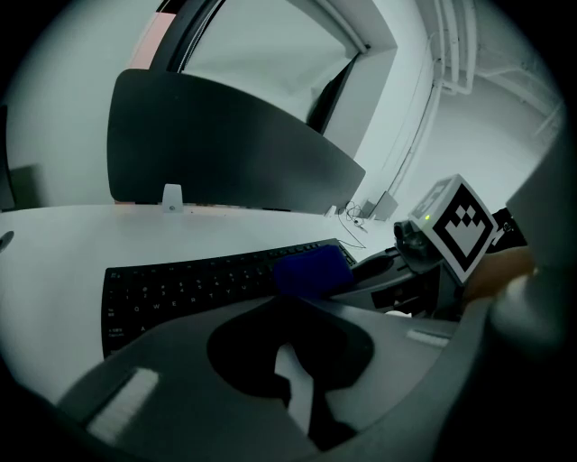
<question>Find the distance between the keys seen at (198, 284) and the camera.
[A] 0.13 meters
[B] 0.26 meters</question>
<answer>[A] 0.13 meters</answer>
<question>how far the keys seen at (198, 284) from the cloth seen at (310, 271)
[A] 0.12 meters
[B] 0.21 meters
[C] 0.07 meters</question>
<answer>[A] 0.12 meters</answer>
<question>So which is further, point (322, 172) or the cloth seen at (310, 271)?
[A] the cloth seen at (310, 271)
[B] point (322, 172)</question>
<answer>[B] point (322, 172)</answer>
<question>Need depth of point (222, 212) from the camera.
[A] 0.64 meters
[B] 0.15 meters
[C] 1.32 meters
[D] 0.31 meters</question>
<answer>[D] 0.31 meters</answer>
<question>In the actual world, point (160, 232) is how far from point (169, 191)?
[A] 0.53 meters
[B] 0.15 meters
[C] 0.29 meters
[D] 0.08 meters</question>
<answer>[D] 0.08 meters</answer>
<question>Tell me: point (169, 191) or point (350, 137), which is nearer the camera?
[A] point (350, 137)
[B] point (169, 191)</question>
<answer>[B] point (169, 191)</answer>
